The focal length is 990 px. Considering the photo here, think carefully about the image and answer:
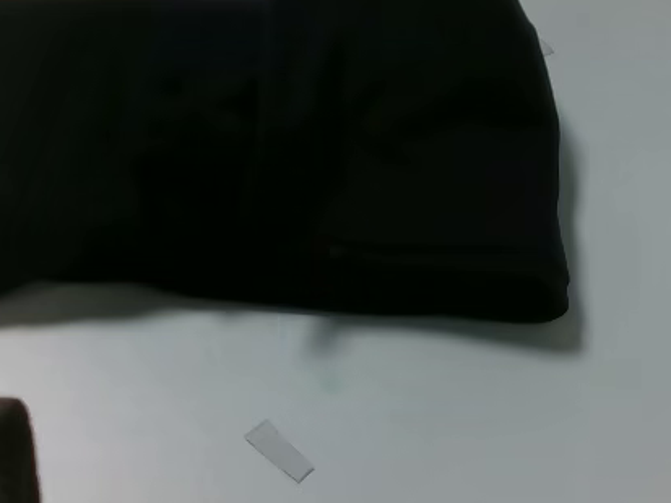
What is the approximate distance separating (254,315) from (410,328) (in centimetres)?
6.8

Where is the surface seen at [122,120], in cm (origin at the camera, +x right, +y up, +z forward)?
(-9.5, 5.9, 44.8)

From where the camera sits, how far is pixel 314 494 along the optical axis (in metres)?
0.384

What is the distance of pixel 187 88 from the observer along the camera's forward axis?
463 millimetres

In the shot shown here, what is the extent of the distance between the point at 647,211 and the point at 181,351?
0.233 m

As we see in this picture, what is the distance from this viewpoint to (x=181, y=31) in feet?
1.627

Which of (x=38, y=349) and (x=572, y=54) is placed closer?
(x=38, y=349)

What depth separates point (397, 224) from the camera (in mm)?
422

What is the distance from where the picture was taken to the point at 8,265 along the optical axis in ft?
1.402

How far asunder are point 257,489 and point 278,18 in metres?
0.217

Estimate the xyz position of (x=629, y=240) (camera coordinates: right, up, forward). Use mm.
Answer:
(140, 5, 467)

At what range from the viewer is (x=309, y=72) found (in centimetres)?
45.0

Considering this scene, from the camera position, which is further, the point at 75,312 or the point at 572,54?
the point at 572,54

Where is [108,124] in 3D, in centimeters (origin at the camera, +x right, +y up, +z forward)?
(-10.1, 5.7, 44.7)

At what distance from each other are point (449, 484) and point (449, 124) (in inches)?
6.42

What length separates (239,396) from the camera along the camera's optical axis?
408 mm

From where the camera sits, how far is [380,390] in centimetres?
41.3

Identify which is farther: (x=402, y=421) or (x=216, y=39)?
(x=216, y=39)

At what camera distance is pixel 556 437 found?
1.320 ft

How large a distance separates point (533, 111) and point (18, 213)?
23.6 centimetres

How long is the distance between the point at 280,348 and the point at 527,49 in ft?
0.617
